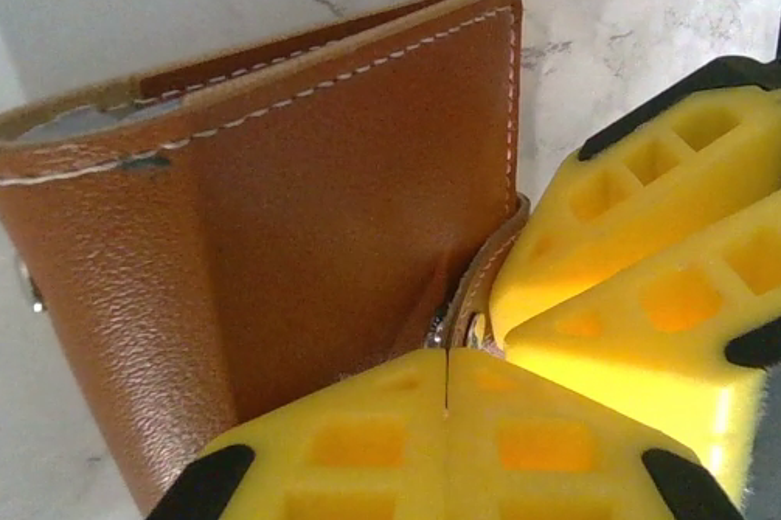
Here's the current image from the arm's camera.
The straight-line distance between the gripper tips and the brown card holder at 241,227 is 1.9 inches.
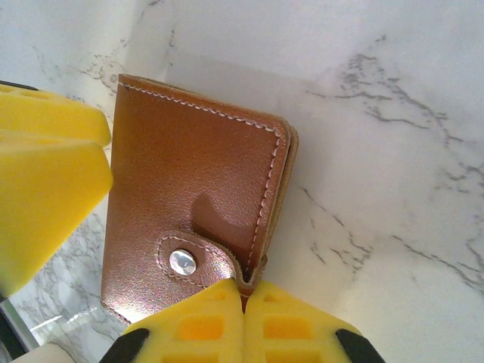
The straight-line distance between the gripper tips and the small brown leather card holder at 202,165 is 1.7 inches.
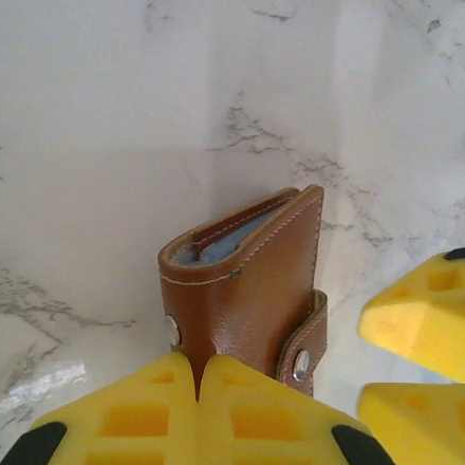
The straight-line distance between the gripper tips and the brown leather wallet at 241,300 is 0.8 inches.
